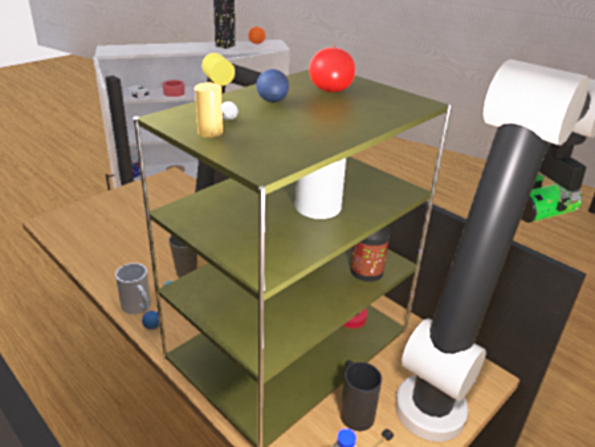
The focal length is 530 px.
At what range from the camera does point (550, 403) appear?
6.131 feet

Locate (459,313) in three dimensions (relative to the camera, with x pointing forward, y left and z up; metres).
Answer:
(0.913, -0.271, -0.151)

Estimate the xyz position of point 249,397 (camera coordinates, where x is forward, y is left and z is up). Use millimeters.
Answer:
(1065, 95, -342)

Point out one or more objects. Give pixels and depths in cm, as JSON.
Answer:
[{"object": "mug", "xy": [357, 401], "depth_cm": 98.4}, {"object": "ball", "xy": [272, 85], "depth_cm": 88.9}]

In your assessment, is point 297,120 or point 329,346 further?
point 329,346

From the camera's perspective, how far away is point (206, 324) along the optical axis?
3.196 feet

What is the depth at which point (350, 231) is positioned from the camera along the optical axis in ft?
3.030

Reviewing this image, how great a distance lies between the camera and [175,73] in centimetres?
250.4

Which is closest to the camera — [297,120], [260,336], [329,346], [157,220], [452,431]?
[260,336]

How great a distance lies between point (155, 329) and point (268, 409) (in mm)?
341

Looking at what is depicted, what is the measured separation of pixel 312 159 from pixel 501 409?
3.412 ft

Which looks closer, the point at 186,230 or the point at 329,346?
the point at 186,230

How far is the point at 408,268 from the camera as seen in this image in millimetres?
1139

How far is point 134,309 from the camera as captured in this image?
4.102 ft

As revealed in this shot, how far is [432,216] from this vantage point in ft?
4.473

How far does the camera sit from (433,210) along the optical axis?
1.352 meters

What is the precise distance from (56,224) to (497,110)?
1271 mm

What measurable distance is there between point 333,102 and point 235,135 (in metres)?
0.222
